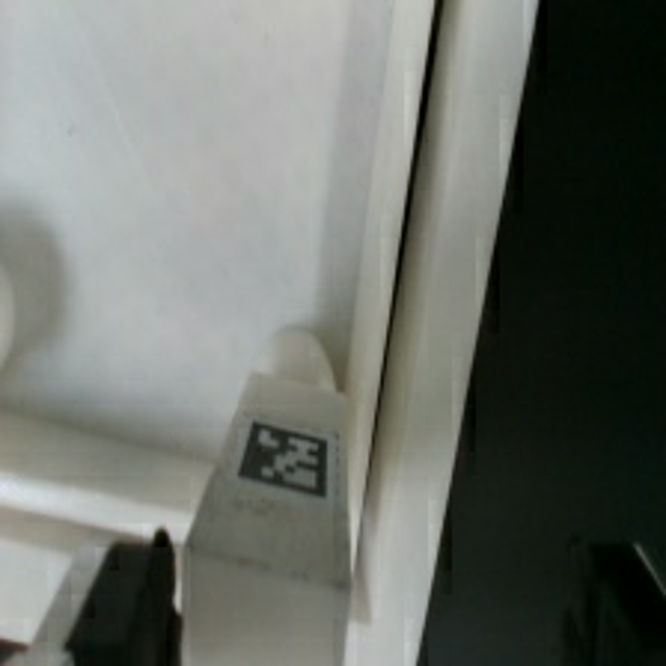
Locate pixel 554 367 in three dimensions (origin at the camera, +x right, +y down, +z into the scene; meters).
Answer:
(0.092, 0.009, 0.201)

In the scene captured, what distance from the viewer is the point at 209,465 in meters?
0.177

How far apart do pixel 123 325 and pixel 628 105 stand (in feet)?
0.660

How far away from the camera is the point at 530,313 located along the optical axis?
0.196 m

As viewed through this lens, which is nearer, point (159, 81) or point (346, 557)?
point (346, 557)

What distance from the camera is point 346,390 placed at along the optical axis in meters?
0.179

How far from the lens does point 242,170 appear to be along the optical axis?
169 mm

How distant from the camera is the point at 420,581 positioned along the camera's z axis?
0.566 ft

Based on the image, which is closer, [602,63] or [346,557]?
[346,557]

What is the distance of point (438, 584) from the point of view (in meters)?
0.207

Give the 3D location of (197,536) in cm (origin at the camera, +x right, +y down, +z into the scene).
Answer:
(-2.6, 2.1, 8.6)

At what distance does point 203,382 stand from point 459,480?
0.108 metres

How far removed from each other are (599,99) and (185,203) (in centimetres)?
16.1

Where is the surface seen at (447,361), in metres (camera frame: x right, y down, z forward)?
(0.038, 0.006, 0.161)

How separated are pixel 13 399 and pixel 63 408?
0.66 inches

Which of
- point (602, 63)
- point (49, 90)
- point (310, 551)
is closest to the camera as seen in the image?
point (310, 551)

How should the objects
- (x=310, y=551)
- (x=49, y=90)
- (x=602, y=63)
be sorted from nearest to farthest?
1. (x=310, y=551)
2. (x=49, y=90)
3. (x=602, y=63)

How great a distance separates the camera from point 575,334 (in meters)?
0.200

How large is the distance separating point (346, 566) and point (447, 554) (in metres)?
0.129

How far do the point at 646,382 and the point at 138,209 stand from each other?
0.215 meters

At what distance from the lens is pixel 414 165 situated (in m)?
0.167

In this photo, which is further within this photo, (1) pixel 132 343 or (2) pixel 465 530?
(2) pixel 465 530

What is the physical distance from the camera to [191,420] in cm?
17.6
